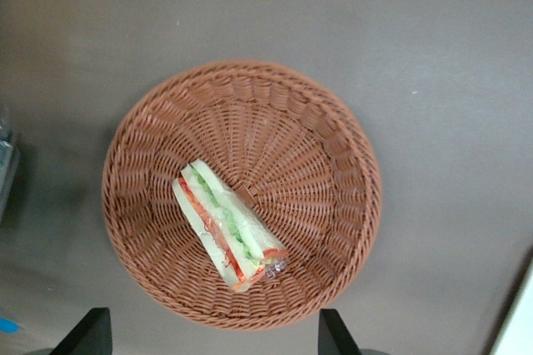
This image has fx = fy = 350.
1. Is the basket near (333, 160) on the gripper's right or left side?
right
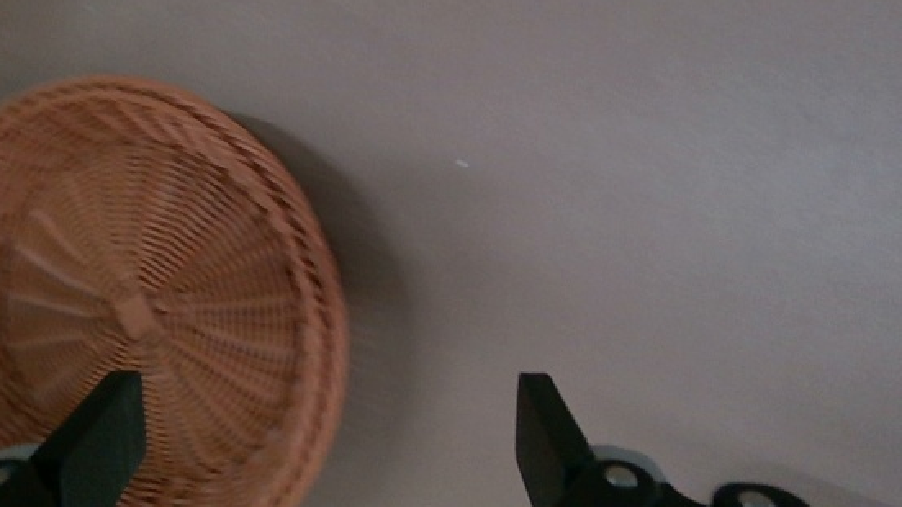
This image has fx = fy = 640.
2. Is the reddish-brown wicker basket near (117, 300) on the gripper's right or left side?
left
